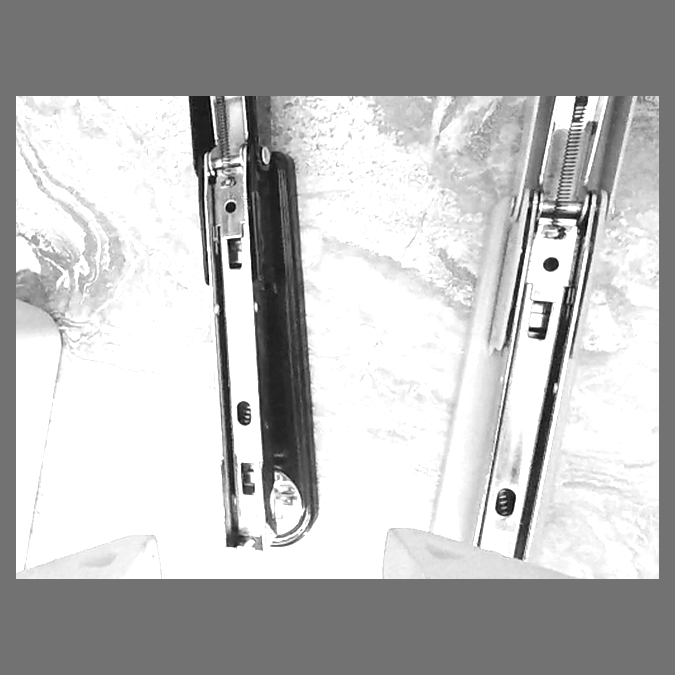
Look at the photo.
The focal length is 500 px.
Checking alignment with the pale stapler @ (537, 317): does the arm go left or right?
right
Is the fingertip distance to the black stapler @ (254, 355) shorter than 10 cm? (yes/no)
yes
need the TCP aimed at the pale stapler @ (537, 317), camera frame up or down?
up
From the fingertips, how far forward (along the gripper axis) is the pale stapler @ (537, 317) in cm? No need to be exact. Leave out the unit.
6
